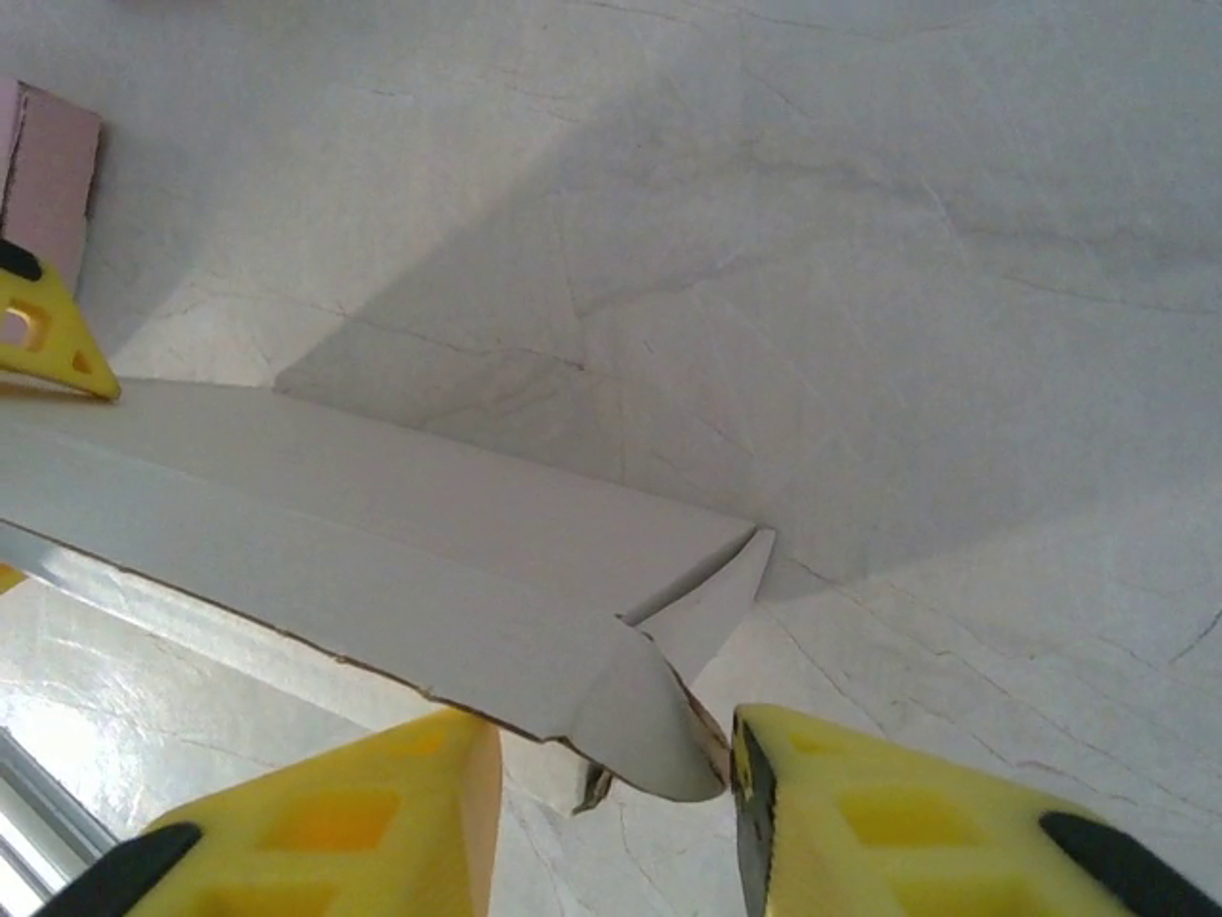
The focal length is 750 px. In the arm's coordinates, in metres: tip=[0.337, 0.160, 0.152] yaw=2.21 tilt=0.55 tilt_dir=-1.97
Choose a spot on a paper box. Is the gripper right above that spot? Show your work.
Paper box: at (350, 558)
Where the gripper would land: (614, 744)
Gap right in the picture ~ -0.040 m
Gap up in the picture ~ 0.022 m
Picture right, in the arm's axes = (cos(yaw), sin(yaw)) = (cos(2.21), sin(2.21)) = (-0.597, 0.803)
Picture up, in the arm's axes = (-sin(yaw), cos(yaw)) = (-0.803, -0.597)
Move = gap right * picture right + gap up * picture up = -0.040 * (-0.597, 0.803) + 0.022 * (-0.803, -0.597) = (0.006, -0.045) m
New position = tip + move = (0.337, 0.160) + (0.006, -0.045) = (0.343, 0.115) m
Length of the move = sqrt(0.006**2 + (-0.045)**2) = 0.045 m
Lined up (within 0.02 m)? 0.045 >= 0.02, so no
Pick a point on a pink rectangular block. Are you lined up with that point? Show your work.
Pink rectangular block: at (48, 134)
Where the gripper would land: (614, 744)
Gap right in the picture ~ -0.269 m
Gap up in the picture ~ 0.169 m
Picture right, in the arm's axes = (cos(yaw), sin(yaw)) = (cos(2.21), sin(2.21)) = (-0.597, 0.803)
Picture up, in the arm's axes = (-sin(yaw), cos(yaw)) = (-0.803, -0.597)
Move = gap right * picture right + gap up * picture up = -0.269 * (-0.597, 0.803) + 0.169 * (-0.803, -0.597) = (0.025, -0.317) m
New position = tip + move = (0.337, 0.160) + (0.025, -0.317) = (0.362, -0.157) m
Length of the move = sqrt(0.025**2 + (-0.317)**2) = 0.318 m
Lined up (within 0.02 m)? 0.318 >= 0.02, so no
